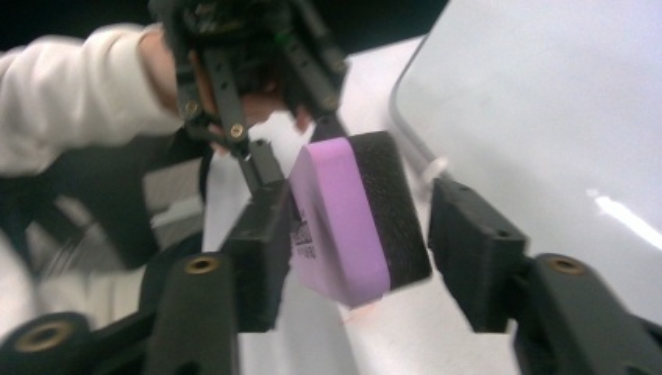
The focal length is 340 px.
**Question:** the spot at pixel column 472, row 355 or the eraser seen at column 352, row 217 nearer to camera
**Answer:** The eraser seen at column 352, row 217 is the nearer one.

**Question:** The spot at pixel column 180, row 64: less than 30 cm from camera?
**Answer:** Yes.

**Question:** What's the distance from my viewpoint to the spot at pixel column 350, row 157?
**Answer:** Approximately 9.6 cm.

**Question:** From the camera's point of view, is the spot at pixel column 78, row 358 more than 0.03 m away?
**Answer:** Yes.

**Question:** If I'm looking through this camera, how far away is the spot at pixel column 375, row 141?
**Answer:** Looks like 9.9 cm.

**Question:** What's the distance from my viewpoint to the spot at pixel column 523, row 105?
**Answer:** Roughly 20.8 cm from the viewpoint.

